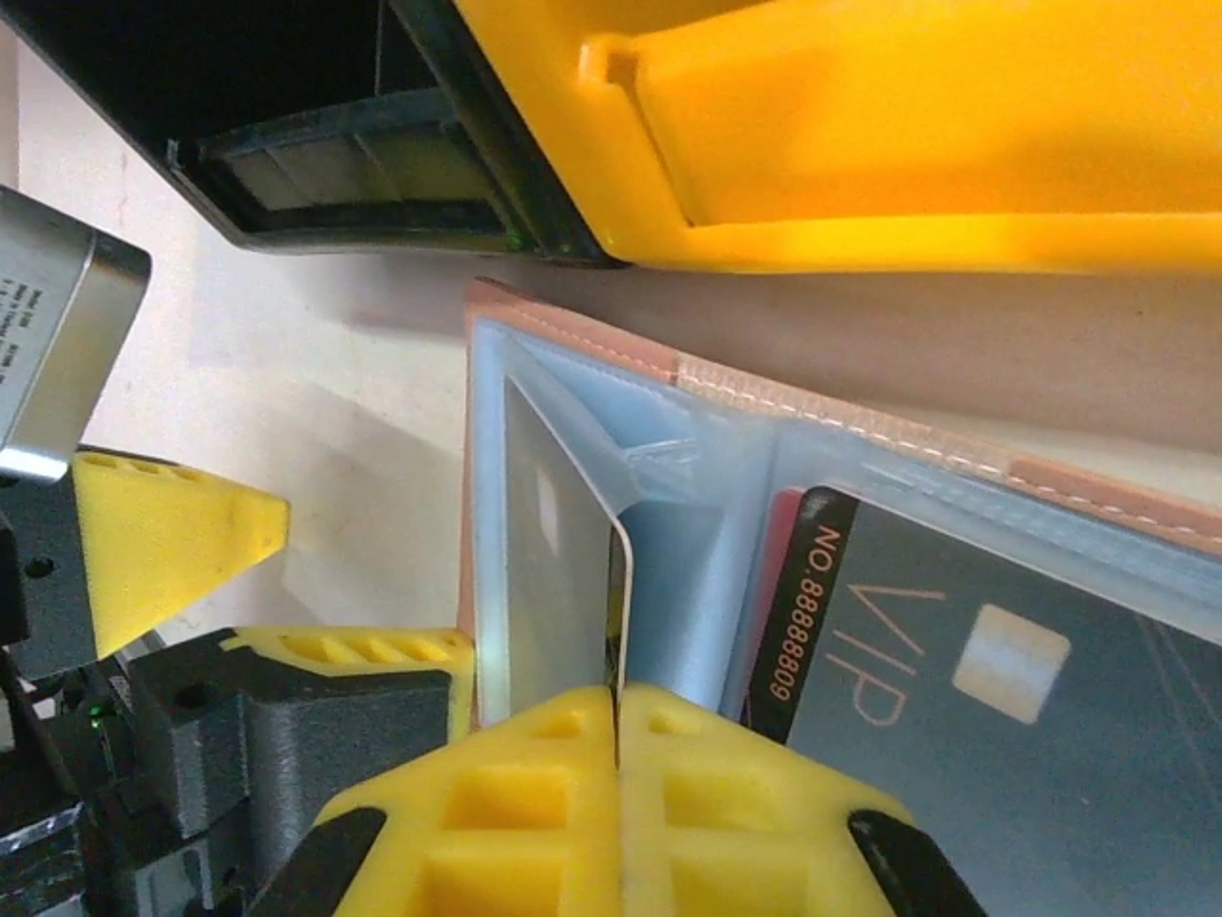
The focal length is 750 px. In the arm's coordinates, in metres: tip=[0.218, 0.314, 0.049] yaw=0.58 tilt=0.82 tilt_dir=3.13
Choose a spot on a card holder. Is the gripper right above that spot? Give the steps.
Card holder: pixel (697, 537)
Going straight down, the gripper lands at: (720, 680)
Gap right in the picture ≈ -0.003 m
Gap up in the picture ≈ 0.021 m
Picture right, in the arm's axes = (cos(yaw), sin(yaw)) = (cos(0.58), sin(0.58)) = (0.836, 0.548)
Picture up, in the arm's axes = (-sin(yaw), cos(yaw)) = (-0.548, 0.836)
Move = gap right × picture right + gap up × picture up = -0.003 × (0.836, 0.548) + 0.021 × (-0.548, 0.836) = (-0.014, 0.016) m
Target = tip + move = (0.218, 0.314) + (-0.014, 0.016) = (0.204, 0.330) m
Distance to move = √((-0.014)² + 0.016²) = 0.021 m
Lined up (within 0.02 m)? 0.021 ≥ 0.02, so no
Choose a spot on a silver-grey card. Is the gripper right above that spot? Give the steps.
Silver-grey card: pixel (545, 575)
Going straight down, the gripper lands at: (720, 680)
Gap right in the picture ≈ -0.039 m
Gap up in the picture ≈ 0.010 m
Picture right, in the arm's axes = (cos(yaw), sin(yaw)) = (cos(0.58), sin(0.58)) = (0.836, 0.548)
Picture up, in the arm's axes = (-sin(yaw), cos(yaw)) = (-0.548, 0.836)
Move = gap right × picture right + gap up × picture up = -0.039 × (0.836, 0.548) + 0.010 × (-0.548, 0.836) = (-0.038, -0.013) m
Target = tip + move = (0.218, 0.314) + (-0.038, -0.013) = (0.180, 0.301) m
Distance to move = √((-0.038)² + (-0.013)²) = 0.040 m
Lined up (within 0.02 m)? 0.040 ≥ 0.02, so no
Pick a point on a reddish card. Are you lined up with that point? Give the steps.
Reddish card: pixel (776, 551)
Going straight down, the gripper lands at: (720, 680)
Gap right in the picture ≈ 0.010 m
Gap up in the picture ≈ 0.020 m
Picture right, in the arm's axes = (cos(yaw), sin(yaw)) = (cos(0.58), sin(0.58)) = (0.836, 0.548)
Picture up, in the arm's axes = (-sin(yaw), cos(yaw)) = (-0.548, 0.836)
Move = gap right × picture right + gap up × picture up = 0.010 × (0.836, 0.548) + 0.020 × (-0.548, 0.836) = (-0.003, 0.022) m
Target = tip + move = (0.218, 0.314) + (-0.003, 0.022) = (0.215, 0.336) m
Distance to move = √((-0.003)² + 0.022²) = 0.022 m
Lined up (within 0.02 m)? 0.022 ≥ 0.02, so no
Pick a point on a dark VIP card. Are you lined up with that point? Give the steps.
Dark VIP card: pixel (955, 669)
Going straight down, the gripper lands at: (720, 680)
Gap right in the picture ≈ 0.032 m
Gap up in the picture ≈ 0.007 m
Picture right, in the arm's axes = (cos(yaw), sin(yaw)) = (cos(0.58), sin(0.58)) = (0.836, 0.548)
Picture up, in the arm's axes = (-sin(yaw), cos(yaw)) = (-0.548, 0.836)
Move = gap right × picture right + gap up × picture up = 0.032 × (0.836, 0.548) + 0.007 × (-0.548, 0.836) = (0.023, 0.023) m
Target = tip + move = (0.218, 0.314) + (0.023, 0.023) = (0.241, 0.337) m
Distance to move = √(0.023² + 0.023²) = 0.033 m
Lined up (within 0.02 m)? 0.033 ≥ 0.02, so no
